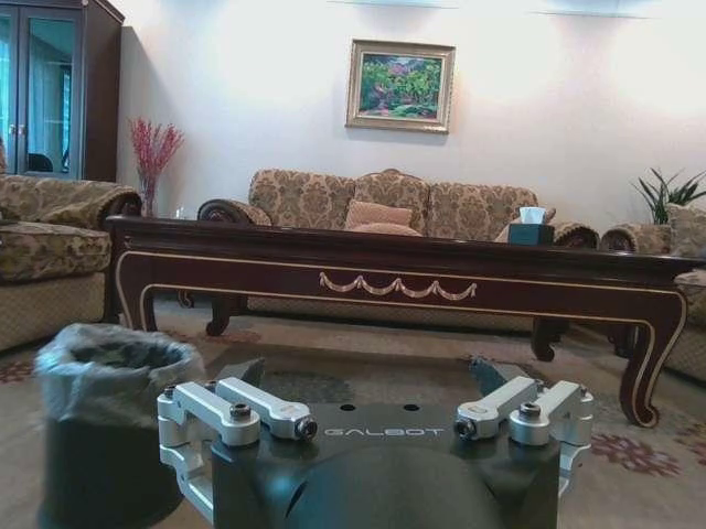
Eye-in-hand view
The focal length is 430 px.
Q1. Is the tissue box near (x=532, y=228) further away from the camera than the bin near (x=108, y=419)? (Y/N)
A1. Y

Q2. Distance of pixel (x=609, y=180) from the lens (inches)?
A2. 129.5

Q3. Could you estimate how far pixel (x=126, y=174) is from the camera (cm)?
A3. 344.1

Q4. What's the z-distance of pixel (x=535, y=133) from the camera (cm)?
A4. 330.1

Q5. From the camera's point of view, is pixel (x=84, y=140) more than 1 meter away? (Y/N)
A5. Y

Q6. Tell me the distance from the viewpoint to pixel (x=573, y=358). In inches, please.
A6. 80.8

